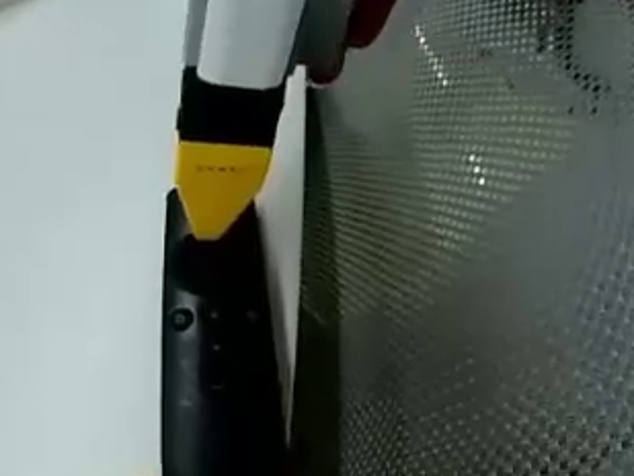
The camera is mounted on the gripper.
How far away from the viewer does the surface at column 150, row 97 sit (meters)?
0.243 meters
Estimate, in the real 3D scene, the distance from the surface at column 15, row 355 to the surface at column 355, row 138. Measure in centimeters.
18.1 centimeters
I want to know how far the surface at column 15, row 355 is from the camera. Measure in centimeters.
13.1 centimeters
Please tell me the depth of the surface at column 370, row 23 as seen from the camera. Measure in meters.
0.132 meters
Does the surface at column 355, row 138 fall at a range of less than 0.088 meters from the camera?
No
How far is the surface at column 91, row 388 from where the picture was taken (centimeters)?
12.8 centimeters
